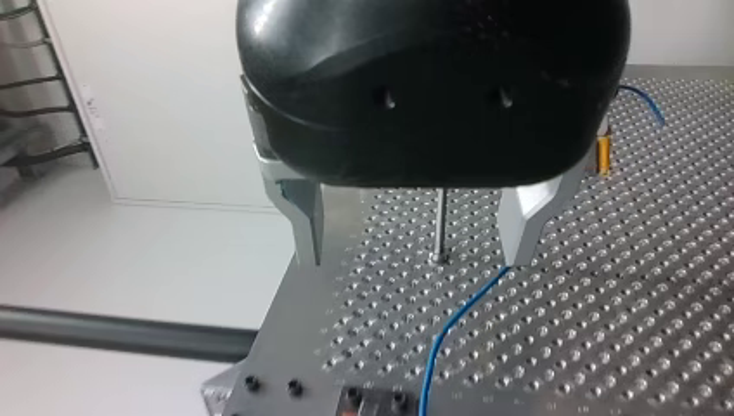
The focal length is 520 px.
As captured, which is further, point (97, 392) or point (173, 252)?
point (173, 252)

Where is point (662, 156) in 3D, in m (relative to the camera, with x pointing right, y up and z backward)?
(0.330, 0.071, -0.599)

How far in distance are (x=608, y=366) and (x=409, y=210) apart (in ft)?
0.77

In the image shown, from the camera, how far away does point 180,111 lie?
5.146 feet

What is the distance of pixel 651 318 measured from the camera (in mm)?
401

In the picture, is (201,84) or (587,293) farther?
(201,84)

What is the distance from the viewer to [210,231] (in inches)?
66.56

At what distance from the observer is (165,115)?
5.201 feet

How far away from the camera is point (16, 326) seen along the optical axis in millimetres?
463

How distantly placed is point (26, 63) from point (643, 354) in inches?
82.84

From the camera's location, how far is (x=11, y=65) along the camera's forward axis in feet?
6.01

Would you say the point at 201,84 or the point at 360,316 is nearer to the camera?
the point at 360,316

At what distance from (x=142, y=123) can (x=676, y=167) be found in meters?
1.48

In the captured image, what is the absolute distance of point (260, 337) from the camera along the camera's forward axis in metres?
0.40

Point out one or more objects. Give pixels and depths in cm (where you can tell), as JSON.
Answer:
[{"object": "thin post", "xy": [442, 227], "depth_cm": 45.1}, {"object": "blue cable", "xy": [440, 338]}]

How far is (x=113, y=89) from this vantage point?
1562mm

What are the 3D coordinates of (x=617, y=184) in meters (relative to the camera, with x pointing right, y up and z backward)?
(0.258, 0.036, -0.554)

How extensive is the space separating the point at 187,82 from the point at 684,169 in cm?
131.6
